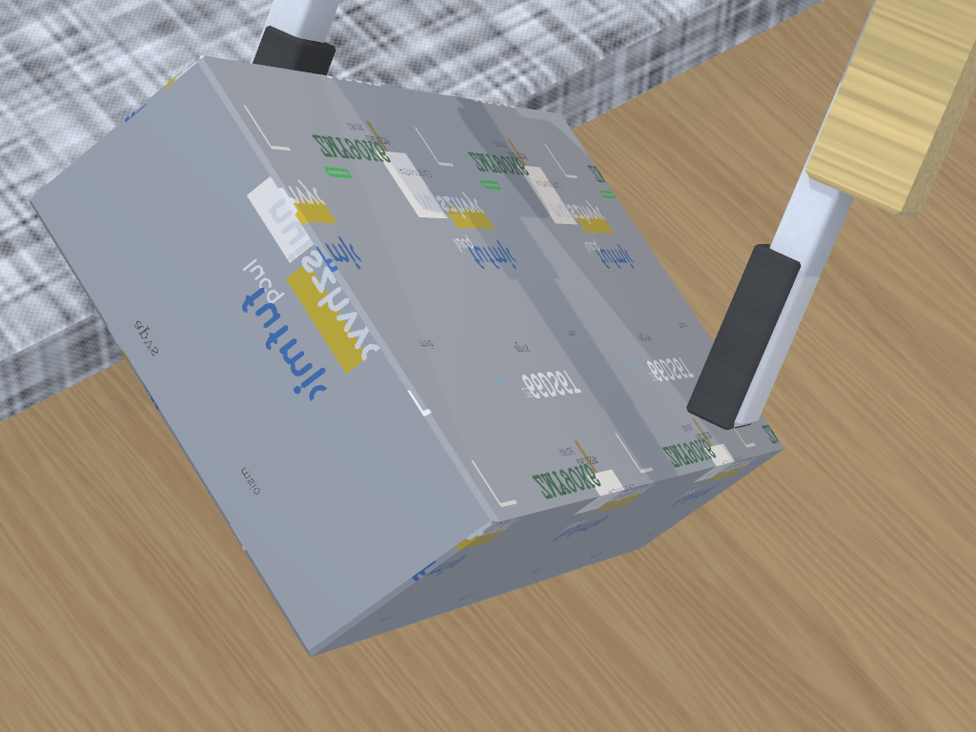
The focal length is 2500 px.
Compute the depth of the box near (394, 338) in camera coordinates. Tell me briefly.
It's 14.6 inches away.

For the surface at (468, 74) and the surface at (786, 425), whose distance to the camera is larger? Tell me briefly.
That would be the surface at (786, 425).

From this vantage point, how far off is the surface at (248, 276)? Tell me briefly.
14.7 inches.

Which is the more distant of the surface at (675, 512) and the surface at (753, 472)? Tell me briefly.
The surface at (753, 472) is farther.

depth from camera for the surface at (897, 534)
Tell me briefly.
It's roughly 56.5 inches from the lens.

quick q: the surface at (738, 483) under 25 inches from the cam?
No

